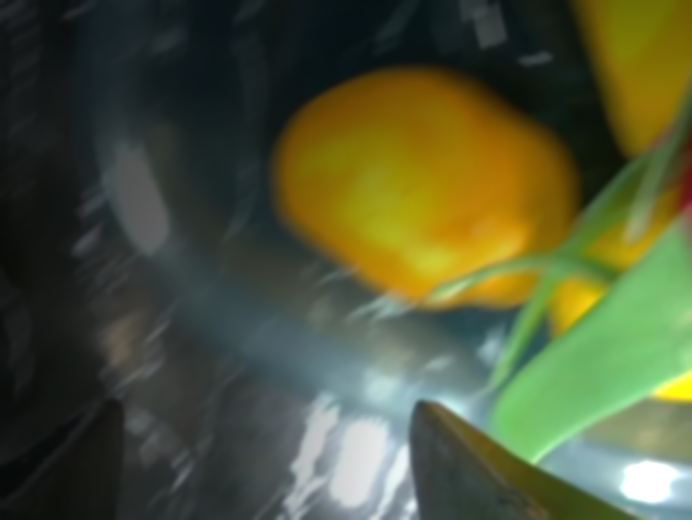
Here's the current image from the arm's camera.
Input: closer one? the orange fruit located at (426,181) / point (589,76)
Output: The orange fruit located at (426,181) is closer to the camera.
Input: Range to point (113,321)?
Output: Roughly 28.5 centimeters from the viewpoint.
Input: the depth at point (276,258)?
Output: I'd say 27.5 centimeters.
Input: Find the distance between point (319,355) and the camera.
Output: It's 28.1 centimeters away.
